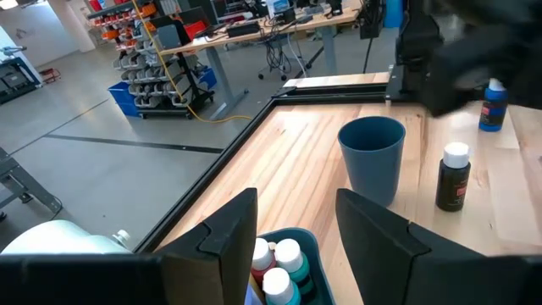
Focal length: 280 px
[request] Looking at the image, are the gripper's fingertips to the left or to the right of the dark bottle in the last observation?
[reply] left
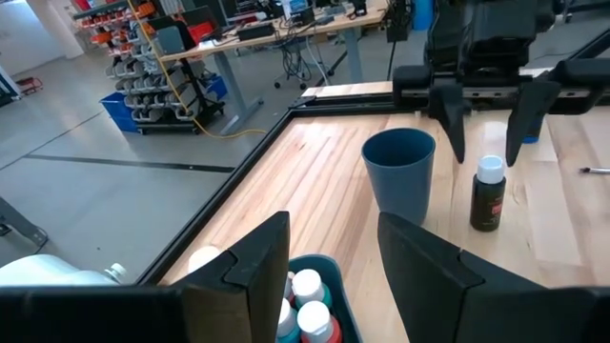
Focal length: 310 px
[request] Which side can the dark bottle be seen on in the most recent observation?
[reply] right
